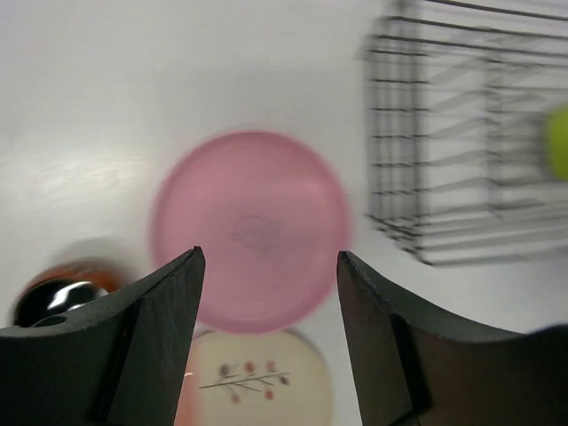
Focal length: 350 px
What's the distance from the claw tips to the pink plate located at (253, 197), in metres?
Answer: The fingertips are 0.209 m from the pink plate located at (253, 197).
